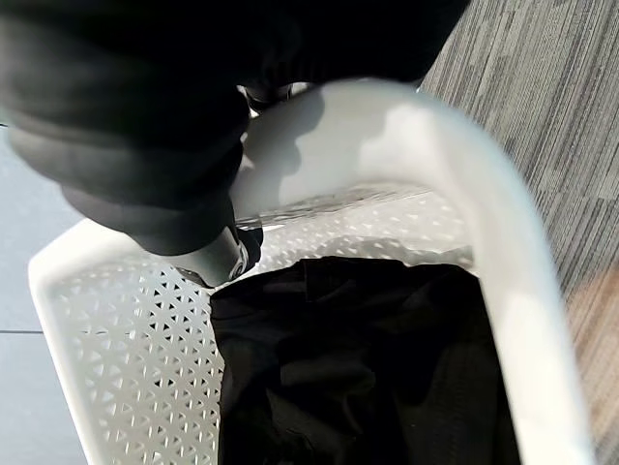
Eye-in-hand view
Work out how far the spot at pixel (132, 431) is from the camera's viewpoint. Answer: 20.0 centimeters
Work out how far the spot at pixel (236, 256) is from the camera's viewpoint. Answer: 9.0 centimeters
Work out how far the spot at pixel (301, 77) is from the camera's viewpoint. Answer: 7.5 centimeters
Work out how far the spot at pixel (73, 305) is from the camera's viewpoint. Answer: 18.3 centimeters
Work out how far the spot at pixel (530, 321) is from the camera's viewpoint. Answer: 8.9 centimeters
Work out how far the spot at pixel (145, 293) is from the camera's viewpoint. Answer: 22.4 centimeters
